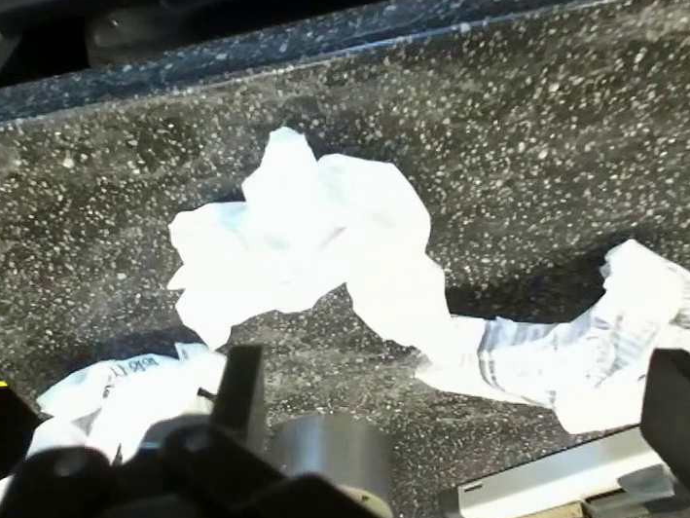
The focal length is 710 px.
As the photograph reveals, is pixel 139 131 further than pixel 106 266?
No

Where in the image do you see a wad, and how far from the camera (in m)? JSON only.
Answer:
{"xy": [298, 239], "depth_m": 0.317}

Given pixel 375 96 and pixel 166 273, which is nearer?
pixel 375 96

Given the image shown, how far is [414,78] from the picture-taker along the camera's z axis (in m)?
0.28

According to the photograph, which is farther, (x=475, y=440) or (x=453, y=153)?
(x=475, y=440)

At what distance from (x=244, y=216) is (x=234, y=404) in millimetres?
199

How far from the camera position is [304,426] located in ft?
1.48

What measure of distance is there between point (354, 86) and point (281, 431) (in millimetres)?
257

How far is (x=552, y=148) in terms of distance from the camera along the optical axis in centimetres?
29.8

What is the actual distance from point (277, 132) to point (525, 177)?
0.351ft

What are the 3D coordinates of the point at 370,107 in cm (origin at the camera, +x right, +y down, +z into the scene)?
(1.0, -6.0, 28.6)

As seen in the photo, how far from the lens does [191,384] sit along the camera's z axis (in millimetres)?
396

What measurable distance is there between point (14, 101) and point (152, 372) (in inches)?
6.37

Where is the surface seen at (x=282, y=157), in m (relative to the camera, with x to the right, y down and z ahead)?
(-0.026, -0.042, 0.298)

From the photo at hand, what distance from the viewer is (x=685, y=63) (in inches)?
10.52

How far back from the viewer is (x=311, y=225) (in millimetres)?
311

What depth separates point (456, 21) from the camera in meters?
0.26

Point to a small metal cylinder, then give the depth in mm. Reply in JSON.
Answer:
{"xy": [334, 458], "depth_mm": 438}

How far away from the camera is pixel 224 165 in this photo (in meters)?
0.31
